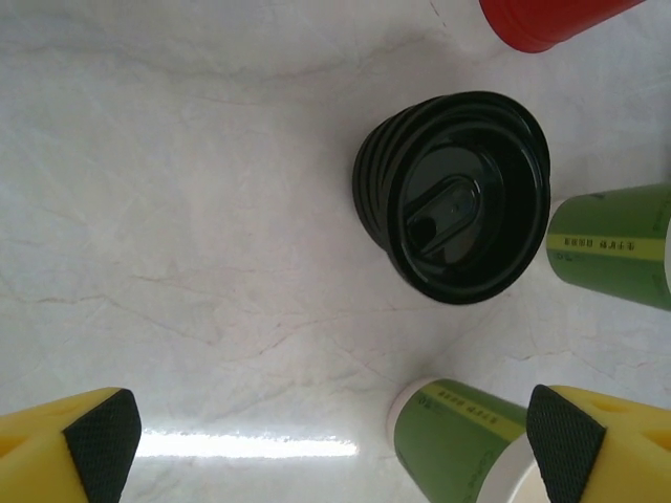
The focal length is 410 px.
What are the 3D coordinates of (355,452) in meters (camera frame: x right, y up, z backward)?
(0.017, -0.127, -0.262)

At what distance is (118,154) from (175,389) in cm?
12.4

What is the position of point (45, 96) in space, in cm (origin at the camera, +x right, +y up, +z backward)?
(-13.0, 7.2, -18.7)

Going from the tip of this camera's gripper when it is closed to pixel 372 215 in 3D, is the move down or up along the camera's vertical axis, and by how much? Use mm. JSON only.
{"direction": "up", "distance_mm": 55}

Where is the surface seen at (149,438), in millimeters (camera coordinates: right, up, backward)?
(-95, -98, -215)

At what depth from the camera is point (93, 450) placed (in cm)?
7.7

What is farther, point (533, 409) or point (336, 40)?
point (336, 40)

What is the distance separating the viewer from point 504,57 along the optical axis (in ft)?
0.930

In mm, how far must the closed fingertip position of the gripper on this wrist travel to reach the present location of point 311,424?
171

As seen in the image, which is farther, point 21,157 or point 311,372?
point 311,372

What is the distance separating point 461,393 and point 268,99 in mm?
200

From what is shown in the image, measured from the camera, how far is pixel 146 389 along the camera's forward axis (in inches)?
8.36

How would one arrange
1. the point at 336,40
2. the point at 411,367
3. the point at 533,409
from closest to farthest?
the point at 533,409, the point at 336,40, the point at 411,367

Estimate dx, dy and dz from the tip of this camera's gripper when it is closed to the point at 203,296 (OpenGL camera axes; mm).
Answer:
(-68, 12, -127)

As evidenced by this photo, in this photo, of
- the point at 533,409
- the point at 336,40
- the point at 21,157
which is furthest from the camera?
the point at 336,40

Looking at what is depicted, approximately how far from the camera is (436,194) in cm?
20.3

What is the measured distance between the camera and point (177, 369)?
21.8 cm

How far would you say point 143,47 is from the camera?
0.201 meters

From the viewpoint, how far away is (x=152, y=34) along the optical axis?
202 mm

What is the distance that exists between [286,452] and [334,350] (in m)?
0.066

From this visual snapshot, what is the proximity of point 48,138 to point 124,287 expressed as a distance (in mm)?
77

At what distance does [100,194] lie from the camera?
19.8 centimetres

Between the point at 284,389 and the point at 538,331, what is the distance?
20.1cm

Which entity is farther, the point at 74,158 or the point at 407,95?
the point at 407,95

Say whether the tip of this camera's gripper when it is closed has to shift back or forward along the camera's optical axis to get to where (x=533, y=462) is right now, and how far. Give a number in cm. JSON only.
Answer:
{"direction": "forward", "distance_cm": 7.5}

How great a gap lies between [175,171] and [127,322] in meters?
0.080

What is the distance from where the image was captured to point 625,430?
0.223ft
